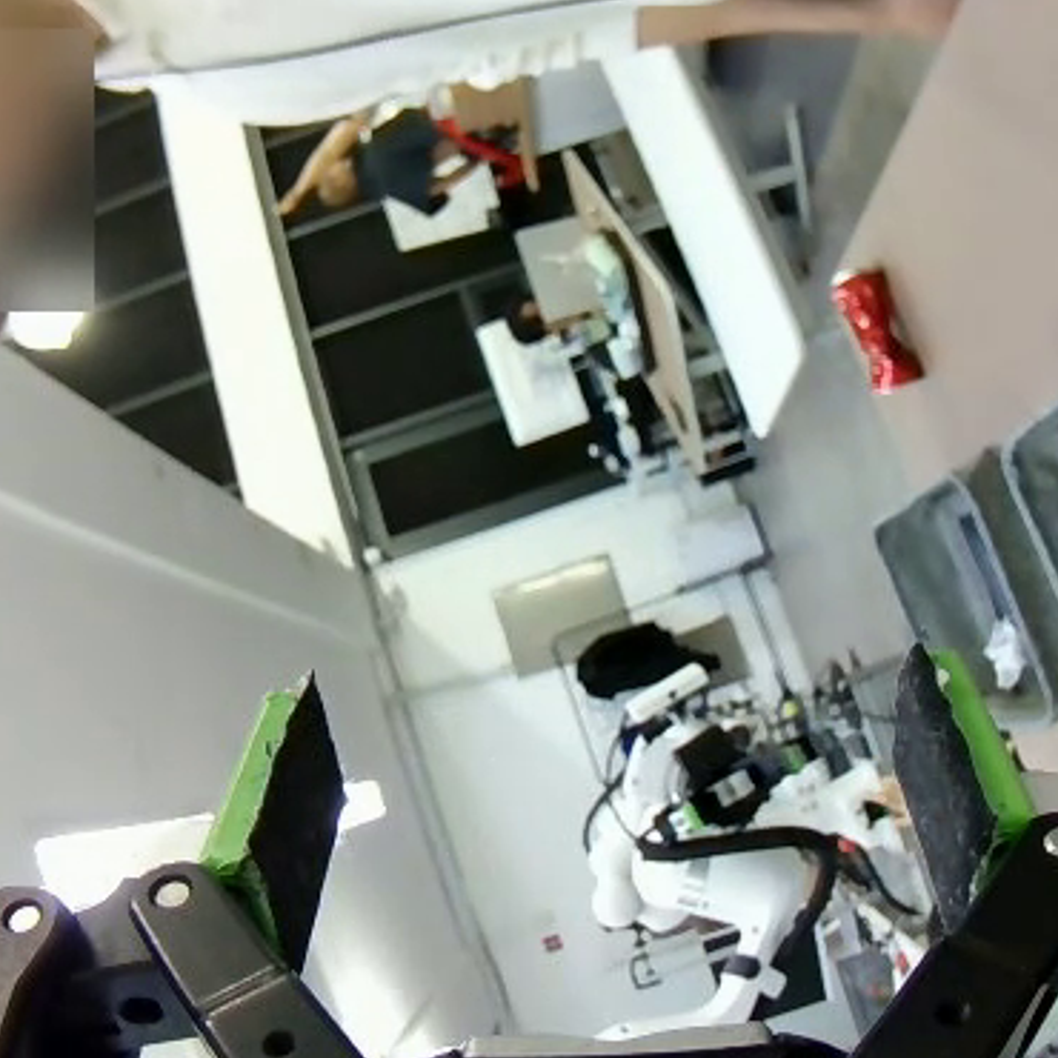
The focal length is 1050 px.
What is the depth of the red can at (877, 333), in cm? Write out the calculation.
Real size: about 12.0 cm
Edge pixels: (852, 271), (899, 385)
Size in the image = sqrt((899 - 852)^2 + (385 - 271)^2) = 123 px
Depth = focal length * real size / size in the image = 1050 * 12.0 / 123 = 102.4 cm
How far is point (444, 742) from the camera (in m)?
5.357
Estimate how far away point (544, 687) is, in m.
5.446
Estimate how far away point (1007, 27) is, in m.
0.636
